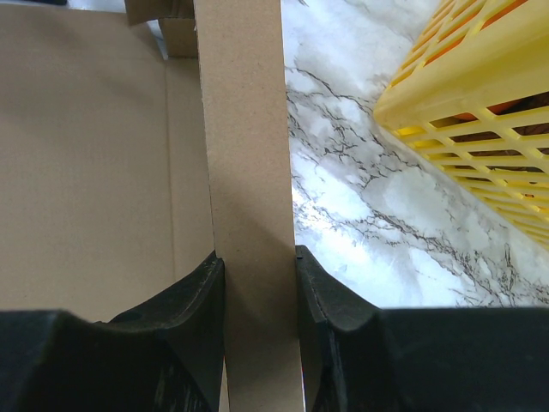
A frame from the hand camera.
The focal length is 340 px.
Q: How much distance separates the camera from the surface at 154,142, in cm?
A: approx. 23.2 centimeters
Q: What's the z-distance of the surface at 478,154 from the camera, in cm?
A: approx. 19.1 centimeters
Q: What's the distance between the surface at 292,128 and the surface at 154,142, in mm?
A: approx. 98 millimeters
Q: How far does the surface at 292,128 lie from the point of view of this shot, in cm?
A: approx. 24.7 centimeters
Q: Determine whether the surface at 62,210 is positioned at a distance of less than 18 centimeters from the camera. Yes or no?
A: no
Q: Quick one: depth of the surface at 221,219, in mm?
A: approx. 117 millimeters
